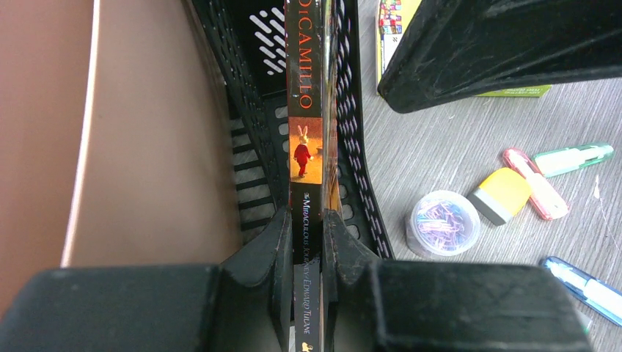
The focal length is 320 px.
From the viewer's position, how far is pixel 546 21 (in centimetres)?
6.8

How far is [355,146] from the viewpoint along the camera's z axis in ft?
0.971

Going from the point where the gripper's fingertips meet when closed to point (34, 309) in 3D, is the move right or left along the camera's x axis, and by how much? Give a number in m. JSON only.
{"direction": "left", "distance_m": 0.024}

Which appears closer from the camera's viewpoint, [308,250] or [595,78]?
[595,78]

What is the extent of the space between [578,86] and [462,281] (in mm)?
483

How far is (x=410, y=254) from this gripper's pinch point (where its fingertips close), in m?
0.222

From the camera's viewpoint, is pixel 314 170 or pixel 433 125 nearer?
pixel 314 170

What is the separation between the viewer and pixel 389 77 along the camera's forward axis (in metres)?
0.090

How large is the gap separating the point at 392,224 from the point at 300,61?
27.0 centimetres

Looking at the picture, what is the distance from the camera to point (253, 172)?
14.78 inches

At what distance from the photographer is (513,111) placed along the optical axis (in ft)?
1.239

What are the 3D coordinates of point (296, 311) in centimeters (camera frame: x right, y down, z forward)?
(-0.6, 5.6, 13.2)

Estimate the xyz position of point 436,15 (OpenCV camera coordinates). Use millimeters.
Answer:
(27, -35, 69)

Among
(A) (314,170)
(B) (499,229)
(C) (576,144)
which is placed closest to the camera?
(A) (314,170)

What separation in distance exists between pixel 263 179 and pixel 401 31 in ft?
0.829

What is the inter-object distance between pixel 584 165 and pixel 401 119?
0.654 ft

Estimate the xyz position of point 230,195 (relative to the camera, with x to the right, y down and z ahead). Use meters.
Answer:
(-0.081, 0.019, 0.321)

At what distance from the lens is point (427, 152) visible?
369 millimetres

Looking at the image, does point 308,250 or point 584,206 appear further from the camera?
point 584,206

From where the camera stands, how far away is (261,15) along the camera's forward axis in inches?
11.13

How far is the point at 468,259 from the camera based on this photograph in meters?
0.326

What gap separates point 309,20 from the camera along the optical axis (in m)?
0.102

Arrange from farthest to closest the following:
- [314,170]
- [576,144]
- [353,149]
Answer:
[576,144] > [353,149] > [314,170]

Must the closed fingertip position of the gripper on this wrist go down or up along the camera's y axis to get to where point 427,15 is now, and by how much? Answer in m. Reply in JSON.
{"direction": "up", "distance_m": 0.055}

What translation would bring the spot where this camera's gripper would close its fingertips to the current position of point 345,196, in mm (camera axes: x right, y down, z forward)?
(42, 4, 208)

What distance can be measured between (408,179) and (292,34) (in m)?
0.286

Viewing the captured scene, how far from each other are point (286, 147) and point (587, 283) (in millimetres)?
333
